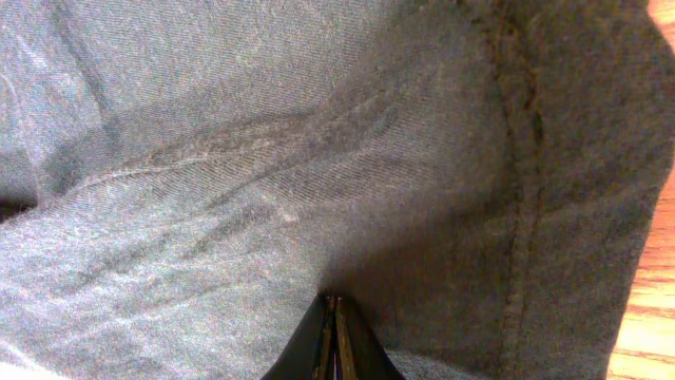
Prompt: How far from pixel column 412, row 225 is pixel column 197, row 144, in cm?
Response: 5.7 cm

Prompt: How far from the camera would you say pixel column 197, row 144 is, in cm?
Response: 8.6 cm

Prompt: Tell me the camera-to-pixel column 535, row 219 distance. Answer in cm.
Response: 7.0 cm

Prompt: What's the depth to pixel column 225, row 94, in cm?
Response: 8.1 cm

